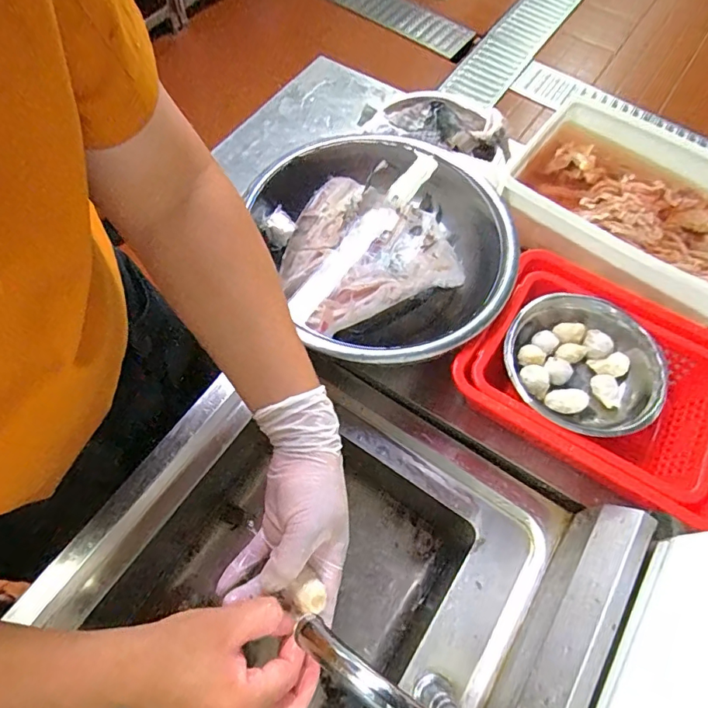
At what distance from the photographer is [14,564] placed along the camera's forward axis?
544mm

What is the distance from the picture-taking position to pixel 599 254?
64.6 centimetres

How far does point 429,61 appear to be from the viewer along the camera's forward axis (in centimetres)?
223.4

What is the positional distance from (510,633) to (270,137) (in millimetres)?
799

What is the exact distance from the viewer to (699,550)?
422 millimetres

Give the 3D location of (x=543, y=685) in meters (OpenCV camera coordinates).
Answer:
(0.164, 0.288, 0.423)

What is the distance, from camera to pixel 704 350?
0.571m

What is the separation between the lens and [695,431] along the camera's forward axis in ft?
1.821

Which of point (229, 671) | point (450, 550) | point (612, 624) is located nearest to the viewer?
point (229, 671)

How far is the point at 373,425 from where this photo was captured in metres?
0.624

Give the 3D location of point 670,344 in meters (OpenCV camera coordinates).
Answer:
(0.383, -0.012, 0.592)

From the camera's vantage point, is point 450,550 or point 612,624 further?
point 450,550

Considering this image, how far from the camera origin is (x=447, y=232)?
666 millimetres

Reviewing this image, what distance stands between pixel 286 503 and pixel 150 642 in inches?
5.16

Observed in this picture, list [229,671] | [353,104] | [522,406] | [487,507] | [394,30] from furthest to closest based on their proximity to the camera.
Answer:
[394,30] → [353,104] → [487,507] → [522,406] → [229,671]

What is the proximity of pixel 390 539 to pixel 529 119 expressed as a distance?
2.179m

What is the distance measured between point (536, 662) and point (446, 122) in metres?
0.711

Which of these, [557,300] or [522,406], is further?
[557,300]

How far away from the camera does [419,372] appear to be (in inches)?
24.45

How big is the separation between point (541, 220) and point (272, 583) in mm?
558

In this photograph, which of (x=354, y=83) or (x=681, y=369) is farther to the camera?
(x=354, y=83)

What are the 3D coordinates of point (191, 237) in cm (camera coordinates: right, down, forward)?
(-12.4, -8.9, 37.2)

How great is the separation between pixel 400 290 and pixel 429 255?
0.241ft
